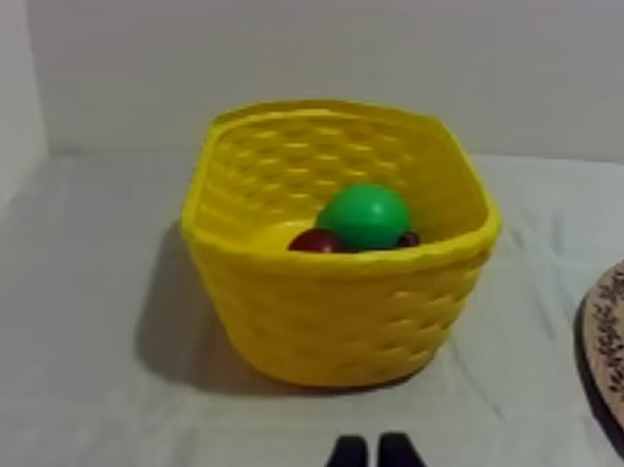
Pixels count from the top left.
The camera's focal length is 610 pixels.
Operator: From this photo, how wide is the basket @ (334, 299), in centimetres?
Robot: 16.6 centimetres
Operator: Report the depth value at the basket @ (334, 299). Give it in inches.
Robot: 12.3 inches
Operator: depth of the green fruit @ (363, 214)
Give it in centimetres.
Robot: 43.9 centimetres
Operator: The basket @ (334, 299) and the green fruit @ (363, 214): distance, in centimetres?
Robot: 14.2 centimetres
